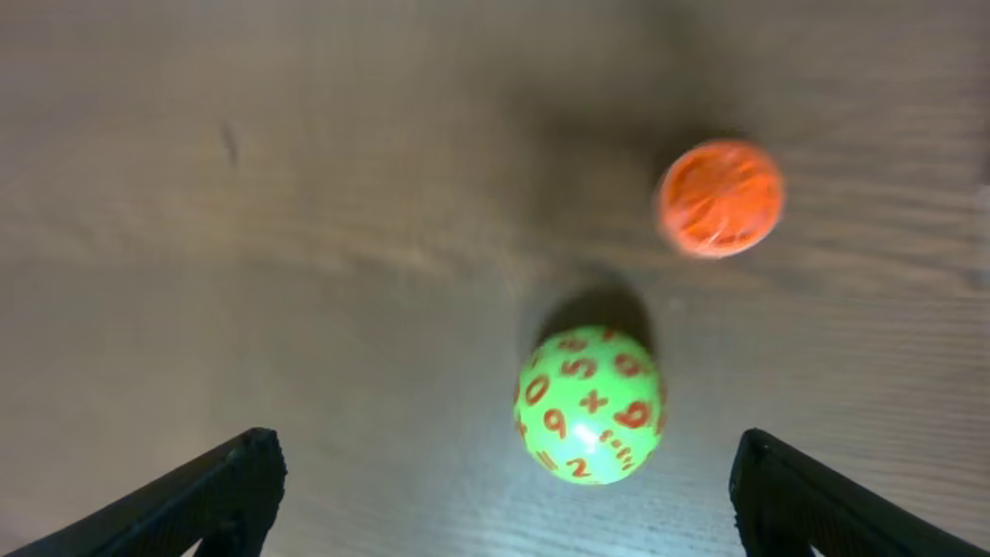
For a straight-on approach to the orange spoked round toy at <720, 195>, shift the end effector ten centimetres to the right and one centimetre up.
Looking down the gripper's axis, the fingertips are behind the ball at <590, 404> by eight centimetres.
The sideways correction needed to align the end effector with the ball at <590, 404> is four centimetres to the right.
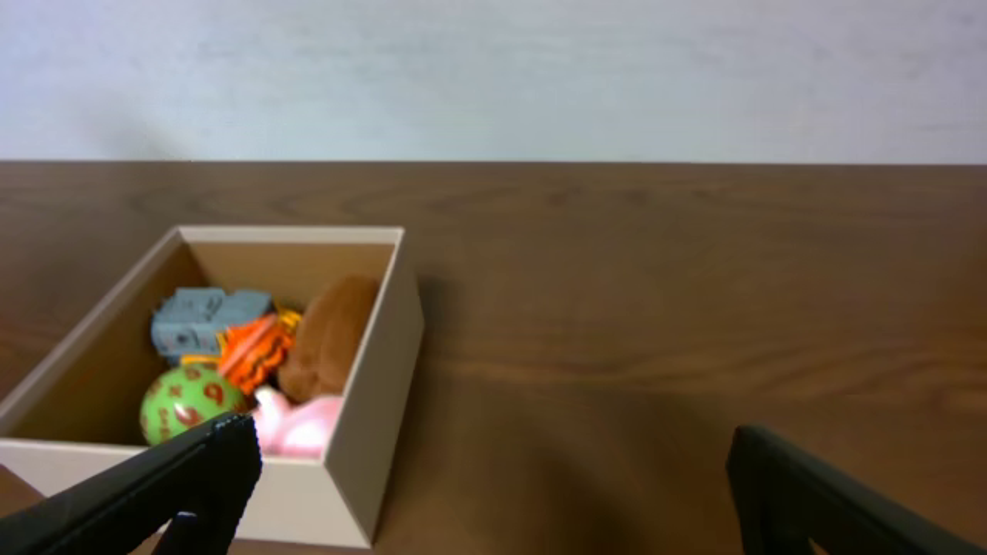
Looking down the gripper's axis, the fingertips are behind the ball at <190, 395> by nineteen centimetres.
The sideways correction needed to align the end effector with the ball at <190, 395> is nineteen centimetres to the left.
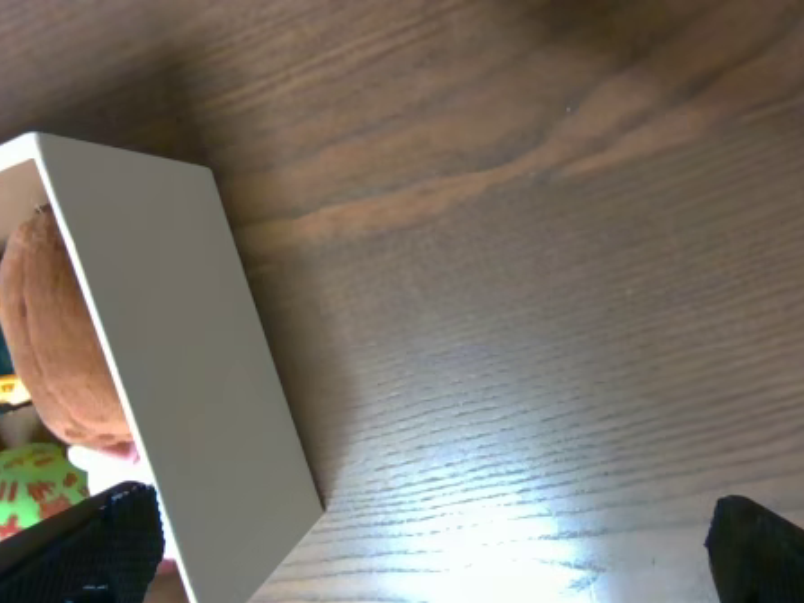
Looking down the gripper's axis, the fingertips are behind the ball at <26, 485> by fifteen centimetres.
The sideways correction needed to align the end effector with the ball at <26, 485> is nineteen centimetres to the left.
